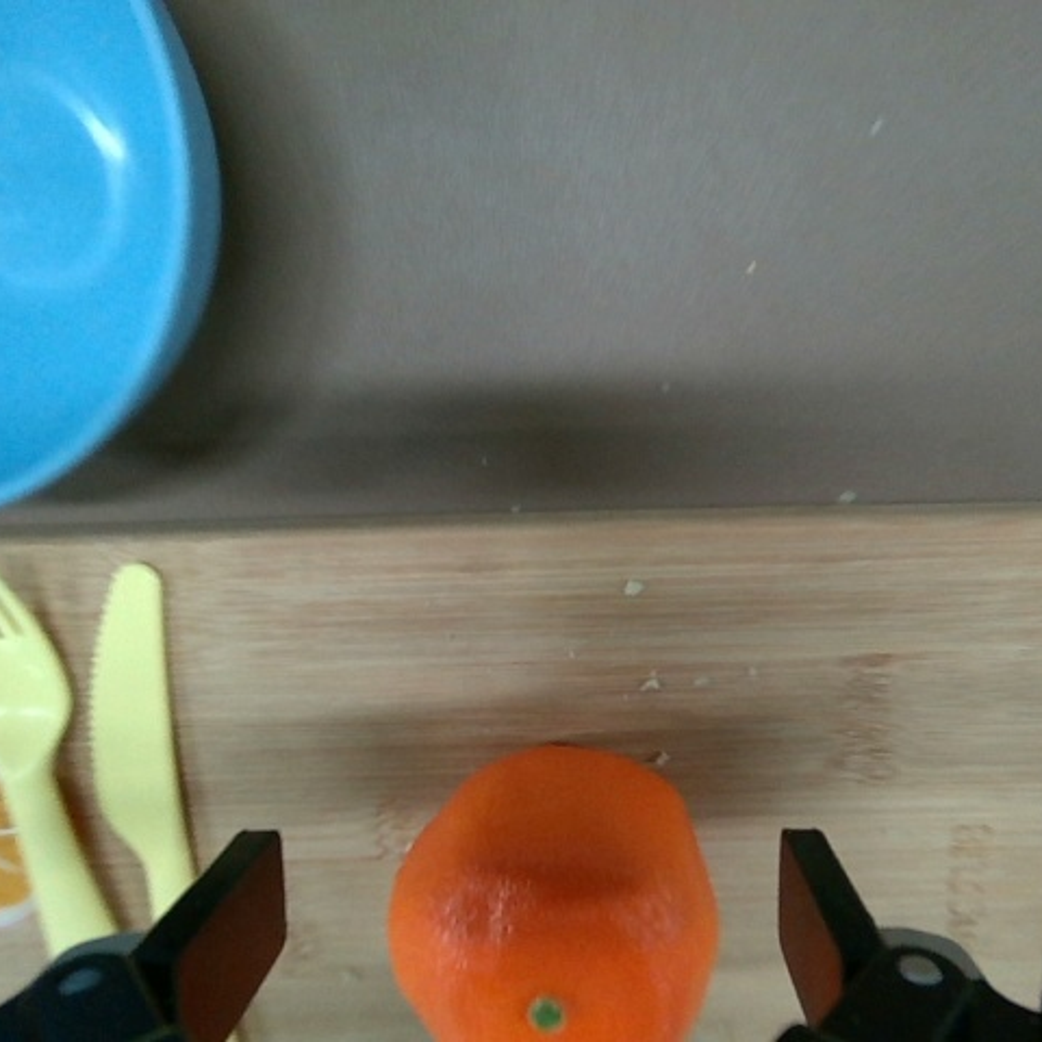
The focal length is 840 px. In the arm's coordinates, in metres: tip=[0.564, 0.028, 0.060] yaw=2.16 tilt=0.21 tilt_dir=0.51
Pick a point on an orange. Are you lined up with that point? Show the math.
Orange: at (552, 912)
Going straight down, the gripper lands at: (541, 779)
Error right in the picture ≈ 0.003 m
Error up in the picture ≈ -0.012 m
Picture right, in the arm's axes = (cos(yaw), sin(yaw)) = (cos(2.16), sin(2.16)) = (-0.556, 0.831)
Picture up, in the arm's axes = (-sin(yaw), cos(yaw)) = (-0.831, -0.556)
Move = error right * picture right + error up * picture up = 0.003 * (-0.556, 0.831) + (-0.012) * (-0.831, -0.556) = (0.008, 0.009) m
Target = tip + move = (0.564, 0.028) + (0.008, 0.009) = (0.572, 0.037) m
Distance to move = sqrt(0.008^2 + 0.009^2) = 0.012 m
Lined up (within 0.02 m)? 0.012 < 0.02, so yes
